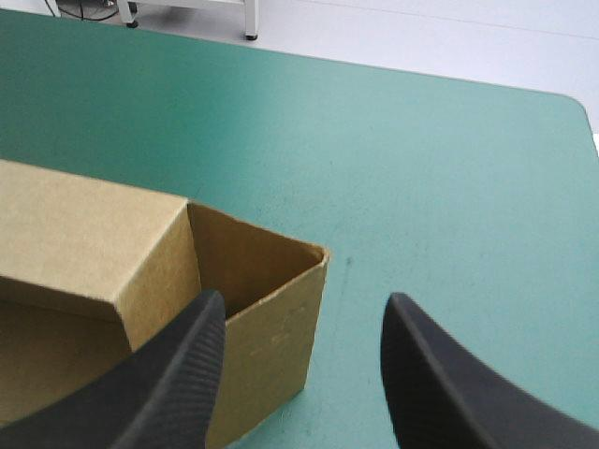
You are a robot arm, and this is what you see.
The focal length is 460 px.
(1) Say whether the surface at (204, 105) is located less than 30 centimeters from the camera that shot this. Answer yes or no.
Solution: no
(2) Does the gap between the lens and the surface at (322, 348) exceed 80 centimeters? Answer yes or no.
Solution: no
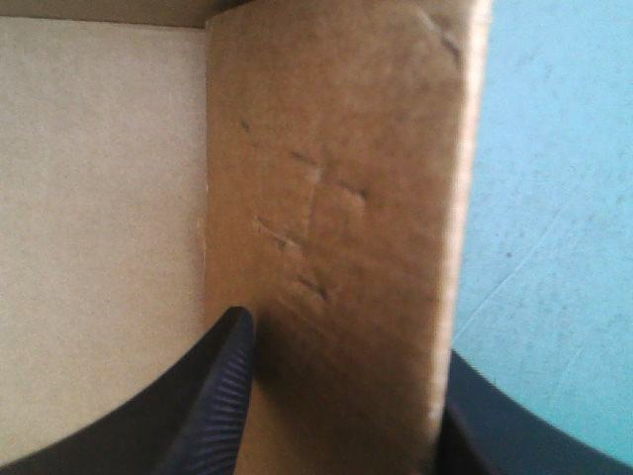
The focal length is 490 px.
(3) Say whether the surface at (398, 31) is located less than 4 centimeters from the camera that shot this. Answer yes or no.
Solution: no
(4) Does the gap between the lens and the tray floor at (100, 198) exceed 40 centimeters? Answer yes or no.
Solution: no
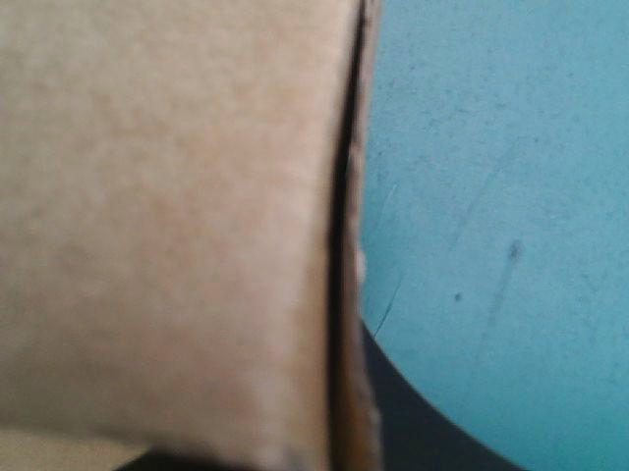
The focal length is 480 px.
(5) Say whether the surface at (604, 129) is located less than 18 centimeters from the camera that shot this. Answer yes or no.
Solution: no
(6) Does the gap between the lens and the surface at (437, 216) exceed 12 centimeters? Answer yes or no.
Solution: yes
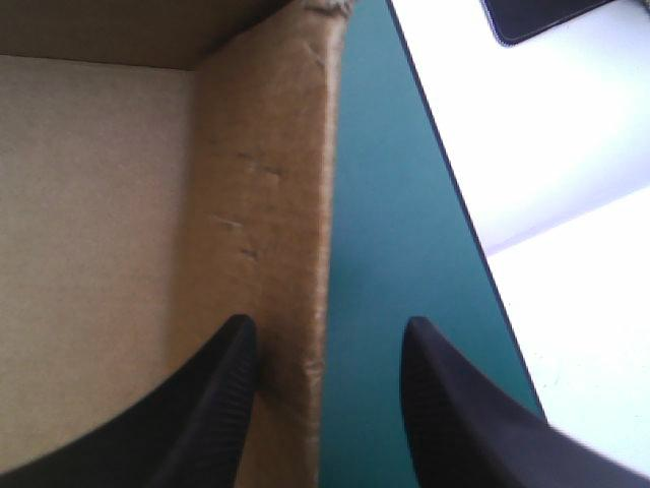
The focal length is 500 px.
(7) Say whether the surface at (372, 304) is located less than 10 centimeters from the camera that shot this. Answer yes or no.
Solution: no
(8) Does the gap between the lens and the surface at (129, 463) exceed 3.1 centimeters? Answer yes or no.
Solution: yes
